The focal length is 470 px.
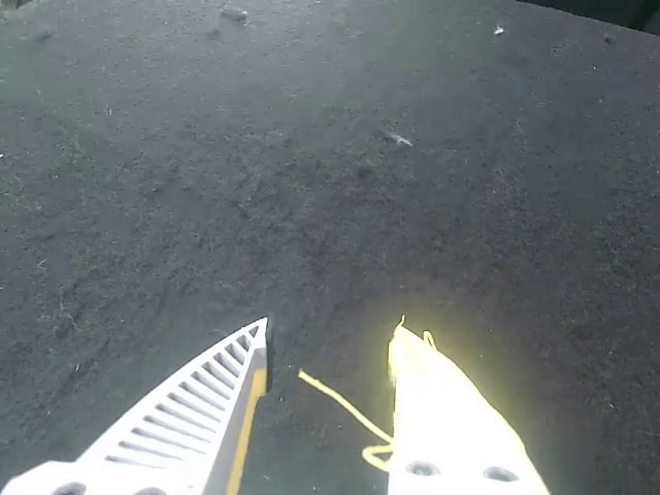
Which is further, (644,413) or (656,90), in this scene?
(656,90)

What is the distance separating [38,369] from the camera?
201 mm

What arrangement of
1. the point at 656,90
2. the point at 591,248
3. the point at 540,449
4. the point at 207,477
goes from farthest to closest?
the point at 656,90
the point at 591,248
the point at 540,449
the point at 207,477

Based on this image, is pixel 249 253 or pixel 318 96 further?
pixel 318 96

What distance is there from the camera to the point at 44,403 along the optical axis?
0.630ft

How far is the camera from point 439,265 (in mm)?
228

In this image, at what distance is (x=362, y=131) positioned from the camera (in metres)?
0.28

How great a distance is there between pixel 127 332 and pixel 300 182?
0.12 m

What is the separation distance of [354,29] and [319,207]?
0.17m

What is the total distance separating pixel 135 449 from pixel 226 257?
0.504 ft

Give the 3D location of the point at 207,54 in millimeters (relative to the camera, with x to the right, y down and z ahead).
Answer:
(-78, -133, 334)

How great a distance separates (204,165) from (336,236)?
0.09 meters

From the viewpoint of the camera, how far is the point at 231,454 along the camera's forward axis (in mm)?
89

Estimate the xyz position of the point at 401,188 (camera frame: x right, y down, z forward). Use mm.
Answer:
(46, -29, 257)

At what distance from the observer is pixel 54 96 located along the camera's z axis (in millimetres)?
308

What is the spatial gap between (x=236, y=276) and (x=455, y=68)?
0.691ft

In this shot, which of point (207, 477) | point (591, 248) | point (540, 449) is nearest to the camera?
point (207, 477)

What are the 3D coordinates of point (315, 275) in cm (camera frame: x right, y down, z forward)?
(-0.2, 1.6, 22.5)

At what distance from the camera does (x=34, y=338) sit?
0.21m

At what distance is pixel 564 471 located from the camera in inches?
6.87

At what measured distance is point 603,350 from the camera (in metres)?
0.20

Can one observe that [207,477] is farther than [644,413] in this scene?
No

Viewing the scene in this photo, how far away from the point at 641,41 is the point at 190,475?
0.41m
